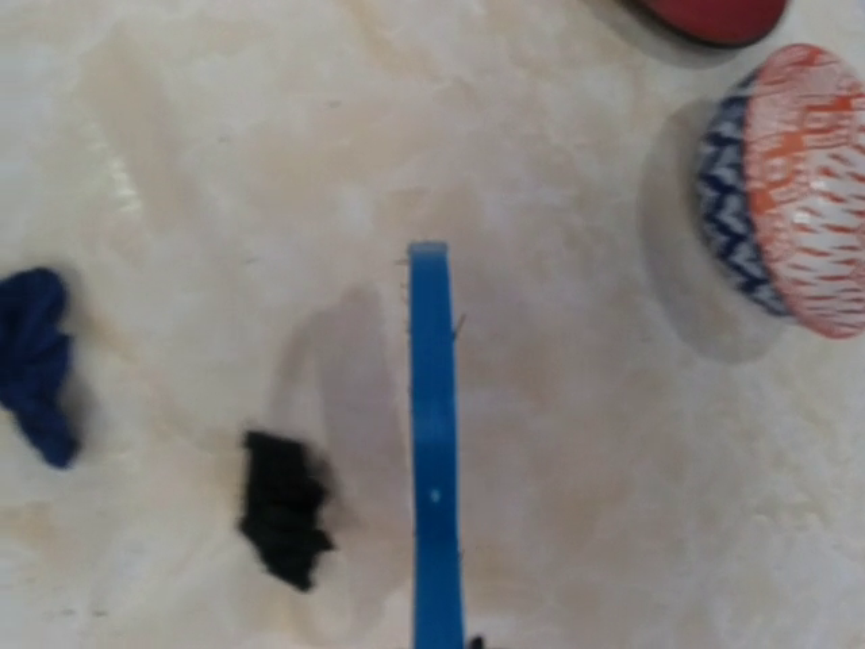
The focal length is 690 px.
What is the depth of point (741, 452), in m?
0.301
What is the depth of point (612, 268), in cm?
26.5
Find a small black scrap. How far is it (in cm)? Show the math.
Location: (287, 494)
Opposite edges: (284, 580), (293, 441)
Apparent size = √((293 - 284)² + (580 - 441)²) = 139 px
True size ≈ 4.3 cm
Depth = focal length · true size / apparent size = 690 · 4.3 / 139 = 21.3 cm
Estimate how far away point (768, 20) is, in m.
0.288
